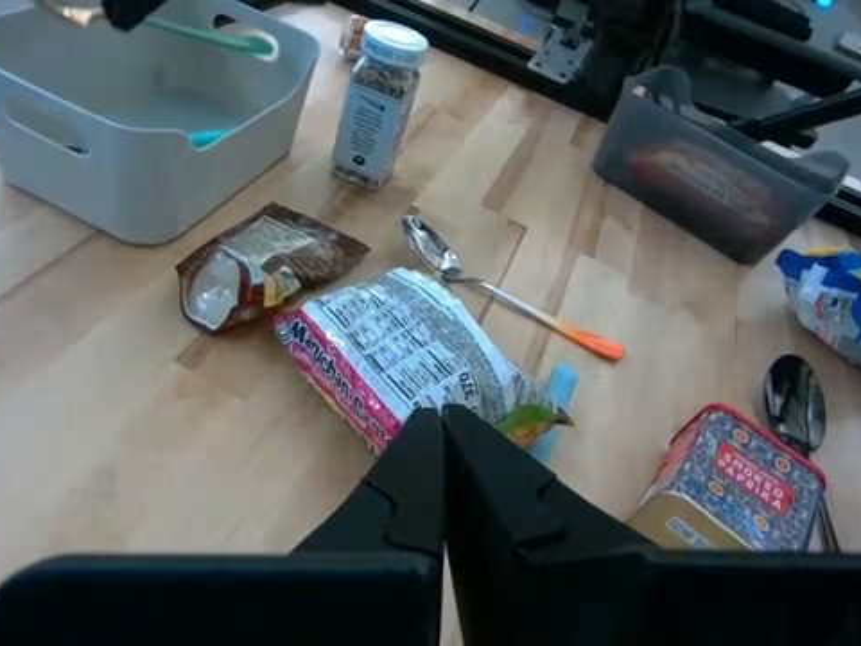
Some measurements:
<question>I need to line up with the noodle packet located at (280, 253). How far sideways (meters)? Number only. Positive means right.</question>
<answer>-0.073</answer>
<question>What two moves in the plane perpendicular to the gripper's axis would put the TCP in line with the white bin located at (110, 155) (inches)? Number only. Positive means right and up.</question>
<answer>-5.9, 1.5</answer>
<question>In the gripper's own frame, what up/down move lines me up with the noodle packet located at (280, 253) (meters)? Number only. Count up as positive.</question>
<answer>-0.022</answer>
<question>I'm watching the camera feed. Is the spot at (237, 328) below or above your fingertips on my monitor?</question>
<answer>Above</answer>
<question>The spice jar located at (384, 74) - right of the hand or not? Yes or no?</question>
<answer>No</answer>
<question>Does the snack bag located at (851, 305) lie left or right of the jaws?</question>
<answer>right</answer>
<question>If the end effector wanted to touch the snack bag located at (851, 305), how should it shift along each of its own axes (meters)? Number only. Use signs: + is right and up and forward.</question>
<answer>0.313, -0.066, 0.284</answer>
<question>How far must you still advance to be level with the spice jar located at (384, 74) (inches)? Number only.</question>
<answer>12.6</answer>
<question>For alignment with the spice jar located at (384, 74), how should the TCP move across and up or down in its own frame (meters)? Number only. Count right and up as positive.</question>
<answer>-0.011, 0.083</answer>
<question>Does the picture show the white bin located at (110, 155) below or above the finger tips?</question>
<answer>Above</answer>
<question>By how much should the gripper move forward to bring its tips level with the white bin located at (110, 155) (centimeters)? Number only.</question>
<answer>20.8</answer>
